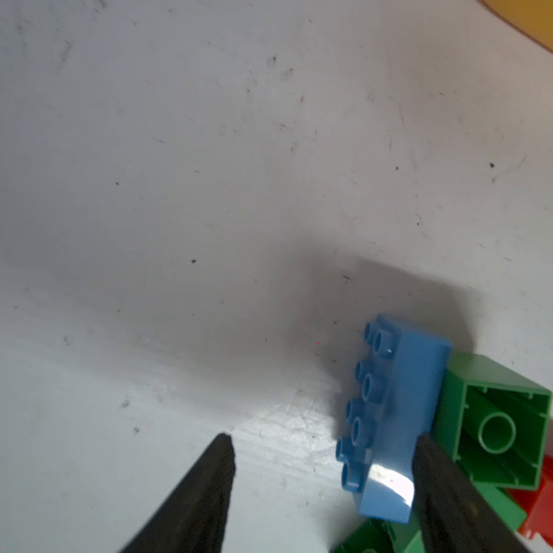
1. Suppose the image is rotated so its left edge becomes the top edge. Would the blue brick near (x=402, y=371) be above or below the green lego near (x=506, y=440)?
above
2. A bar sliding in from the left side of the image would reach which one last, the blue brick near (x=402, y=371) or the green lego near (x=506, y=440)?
the green lego
